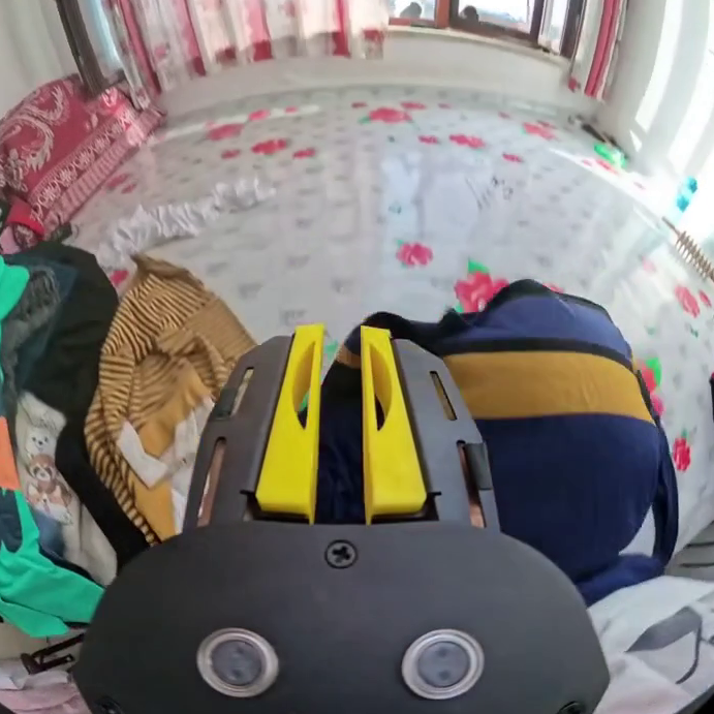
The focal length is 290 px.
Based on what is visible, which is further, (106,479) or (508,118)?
(508,118)

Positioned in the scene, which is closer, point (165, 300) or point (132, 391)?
point (132, 391)

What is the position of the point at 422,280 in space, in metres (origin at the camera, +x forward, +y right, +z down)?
(0.565, 0.132, -0.153)

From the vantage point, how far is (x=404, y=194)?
70.4 centimetres

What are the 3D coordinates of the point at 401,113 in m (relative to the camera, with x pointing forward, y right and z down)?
(1.024, 0.215, -1.101)

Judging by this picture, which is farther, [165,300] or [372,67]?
[372,67]

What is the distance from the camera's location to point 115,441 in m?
0.335

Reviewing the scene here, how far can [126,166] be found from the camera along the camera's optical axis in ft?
3.249

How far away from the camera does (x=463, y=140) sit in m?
0.893

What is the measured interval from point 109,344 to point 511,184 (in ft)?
3.748

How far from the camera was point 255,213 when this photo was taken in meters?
0.689

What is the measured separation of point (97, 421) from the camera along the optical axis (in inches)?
13.88

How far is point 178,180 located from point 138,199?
172 millimetres

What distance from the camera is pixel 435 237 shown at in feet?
2.048

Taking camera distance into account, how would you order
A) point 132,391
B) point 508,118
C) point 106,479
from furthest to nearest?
point 508,118, point 132,391, point 106,479

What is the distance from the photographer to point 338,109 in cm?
106.3

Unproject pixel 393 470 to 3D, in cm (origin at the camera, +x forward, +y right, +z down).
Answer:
(7.1, 0.9, 2.9)

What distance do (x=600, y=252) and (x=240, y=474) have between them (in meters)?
0.948

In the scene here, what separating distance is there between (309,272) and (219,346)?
23.6 cm

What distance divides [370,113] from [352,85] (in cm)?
46.9

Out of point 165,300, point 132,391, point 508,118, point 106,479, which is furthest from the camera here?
point 508,118

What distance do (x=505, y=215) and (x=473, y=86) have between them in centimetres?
133.0

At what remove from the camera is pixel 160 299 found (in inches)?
21.59
